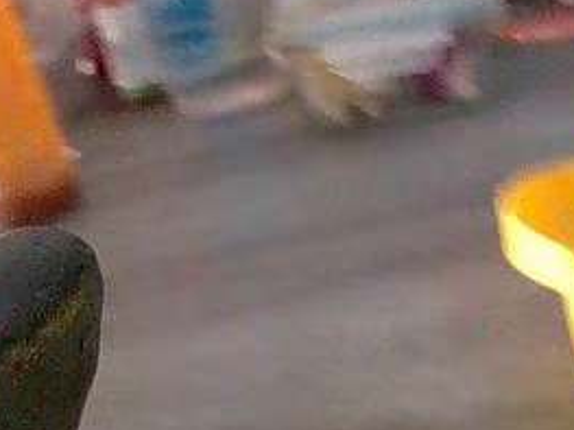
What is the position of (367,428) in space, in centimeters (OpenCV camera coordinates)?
(2.3, 5.9, 24.5)

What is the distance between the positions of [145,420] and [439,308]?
0.10 meters

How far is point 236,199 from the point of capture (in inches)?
15.75

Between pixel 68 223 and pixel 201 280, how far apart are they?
10.4 centimetres

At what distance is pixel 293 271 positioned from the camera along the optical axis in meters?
0.33

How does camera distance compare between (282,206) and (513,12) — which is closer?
(282,206)

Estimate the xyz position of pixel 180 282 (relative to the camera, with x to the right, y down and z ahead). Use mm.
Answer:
(-41, 26, 343)

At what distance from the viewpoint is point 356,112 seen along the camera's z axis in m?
0.43

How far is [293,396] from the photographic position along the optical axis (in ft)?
0.87

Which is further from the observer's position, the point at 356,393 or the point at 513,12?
the point at 513,12

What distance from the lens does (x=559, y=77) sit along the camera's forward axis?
446mm

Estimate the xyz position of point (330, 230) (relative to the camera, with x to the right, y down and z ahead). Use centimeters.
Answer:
(1.8, 0.6, 35.5)

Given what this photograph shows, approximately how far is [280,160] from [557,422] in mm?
227

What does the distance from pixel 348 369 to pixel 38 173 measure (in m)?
0.21

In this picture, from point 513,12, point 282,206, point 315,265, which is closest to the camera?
point 315,265

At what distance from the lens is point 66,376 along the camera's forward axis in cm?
8.8

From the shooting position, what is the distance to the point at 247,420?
10.21 inches

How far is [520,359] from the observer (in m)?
0.26

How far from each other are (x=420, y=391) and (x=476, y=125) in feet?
0.63

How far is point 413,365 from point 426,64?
174 millimetres

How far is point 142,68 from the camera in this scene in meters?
0.53

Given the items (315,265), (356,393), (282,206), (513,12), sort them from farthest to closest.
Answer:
1. (513,12)
2. (282,206)
3. (315,265)
4. (356,393)
